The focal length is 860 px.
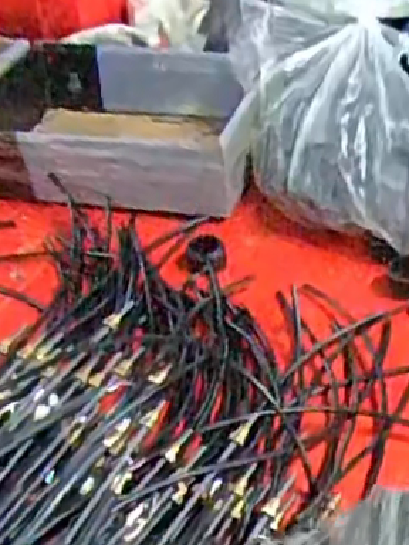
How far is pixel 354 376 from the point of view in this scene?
0.57 m

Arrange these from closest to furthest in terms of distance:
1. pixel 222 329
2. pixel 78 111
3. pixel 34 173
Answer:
pixel 222 329, pixel 34 173, pixel 78 111

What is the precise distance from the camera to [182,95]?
33.57 inches

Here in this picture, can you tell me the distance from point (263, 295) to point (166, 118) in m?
0.28

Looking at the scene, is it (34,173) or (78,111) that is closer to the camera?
(34,173)

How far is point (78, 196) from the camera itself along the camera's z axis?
0.76m

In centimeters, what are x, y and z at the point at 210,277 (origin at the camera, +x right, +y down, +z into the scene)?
(0.5, 0.5, 65.8)

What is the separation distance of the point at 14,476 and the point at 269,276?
27.3 centimetres

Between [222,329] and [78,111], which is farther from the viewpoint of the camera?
[78,111]

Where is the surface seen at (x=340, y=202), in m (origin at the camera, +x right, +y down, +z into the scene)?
(0.102, -0.051, 0.656)

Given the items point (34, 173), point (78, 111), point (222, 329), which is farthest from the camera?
point (78, 111)

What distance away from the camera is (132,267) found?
0.66 metres

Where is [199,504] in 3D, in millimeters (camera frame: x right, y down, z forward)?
(-3, 128, 460)

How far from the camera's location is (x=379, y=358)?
0.58 meters

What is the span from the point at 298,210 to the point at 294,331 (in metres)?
0.13

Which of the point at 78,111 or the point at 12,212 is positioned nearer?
the point at 12,212

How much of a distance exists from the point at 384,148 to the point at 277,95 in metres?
0.13

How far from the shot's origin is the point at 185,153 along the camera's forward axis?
71.2 centimetres

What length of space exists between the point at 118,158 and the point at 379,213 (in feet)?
0.72

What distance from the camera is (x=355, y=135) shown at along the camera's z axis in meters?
0.65

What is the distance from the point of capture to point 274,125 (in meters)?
0.72

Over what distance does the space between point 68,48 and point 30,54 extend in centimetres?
3.7

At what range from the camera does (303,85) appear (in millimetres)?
718
